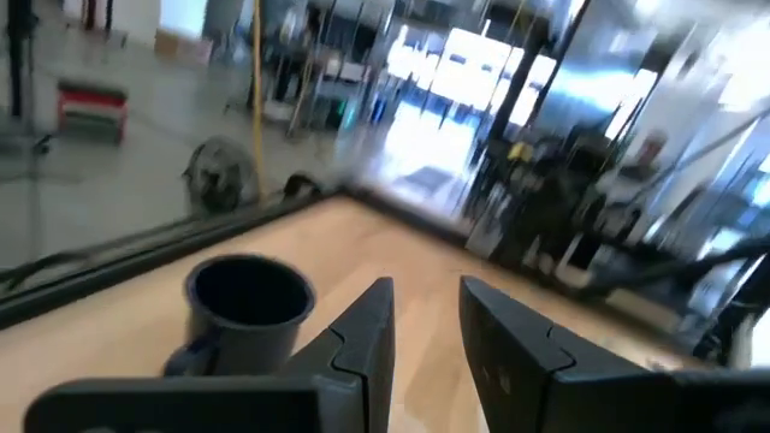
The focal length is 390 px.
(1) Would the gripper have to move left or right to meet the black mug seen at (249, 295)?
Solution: It's left for the black mug seen at (249, 295).
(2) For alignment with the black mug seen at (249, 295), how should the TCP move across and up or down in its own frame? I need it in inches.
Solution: It's 6 in left and 5 in down in the gripper's frame.
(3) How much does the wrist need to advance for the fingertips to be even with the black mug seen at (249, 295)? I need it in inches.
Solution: Approximately 9 in.
